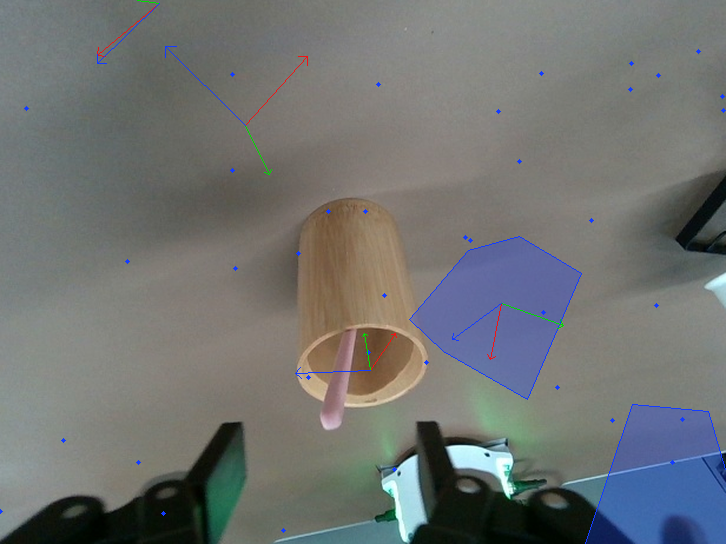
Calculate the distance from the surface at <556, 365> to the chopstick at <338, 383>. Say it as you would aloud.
forty-one centimetres
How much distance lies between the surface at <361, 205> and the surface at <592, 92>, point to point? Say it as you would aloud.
seventeen centimetres
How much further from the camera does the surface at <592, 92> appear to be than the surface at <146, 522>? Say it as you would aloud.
twenty centimetres
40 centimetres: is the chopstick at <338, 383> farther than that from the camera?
nope
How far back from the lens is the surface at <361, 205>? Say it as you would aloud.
thirty-four centimetres
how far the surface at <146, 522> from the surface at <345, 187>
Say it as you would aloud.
twenty-seven centimetres
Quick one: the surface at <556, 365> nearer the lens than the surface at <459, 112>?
nope
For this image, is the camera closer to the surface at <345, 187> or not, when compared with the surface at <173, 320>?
yep
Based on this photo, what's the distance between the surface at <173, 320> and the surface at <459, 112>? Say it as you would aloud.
thirty centimetres
